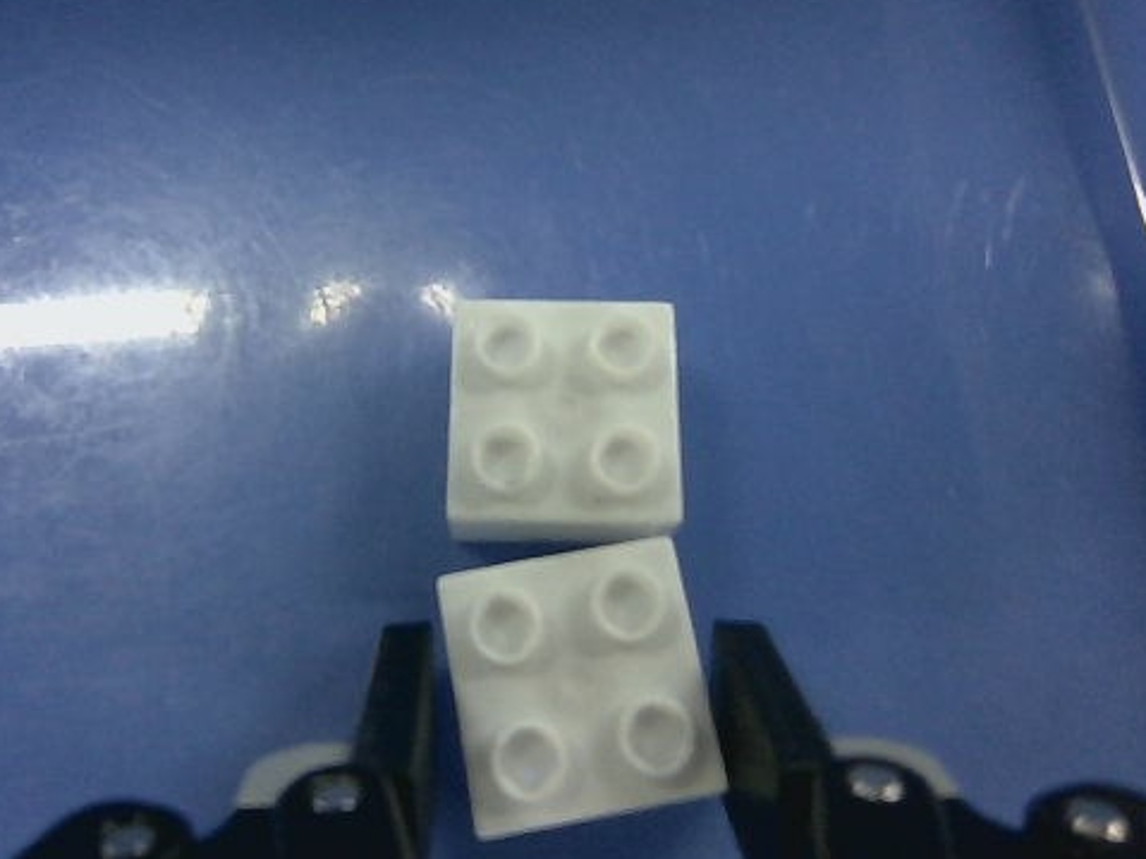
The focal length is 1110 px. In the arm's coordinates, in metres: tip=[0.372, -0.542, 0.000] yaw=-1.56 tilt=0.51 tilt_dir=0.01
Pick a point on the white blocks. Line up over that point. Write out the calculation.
White blocks: pixel (568, 462)
Spot straight below the gripper: (575, 697)
Error right in the image ≈ -0.002 m
Error up in the image ≈ 0.029 m
Image right, in the arm's axes = (cos(yaw), sin(yaw)) = (cos(-1.56), sin(-1.56)) = (0.011, -1.000)
Image up, in the arm's axes = (-sin(yaw), cos(yaw)) = (1.000, 0.011)
Move = error right × image right + error up × image up = -0.002 × (0.011, -1.000) + 0.029 × (1.000, 0.011) = (0.029, 0.002) m
New position = tip + move = (0.372, -0.542) + (0.029, 0.002) = (0.401, -0.540) m
Length of the move = √(0.029² + 0.002²) = 0.029 m
Lined up already (within 0.02 m)? 0.029 ≥ 0.02, so no
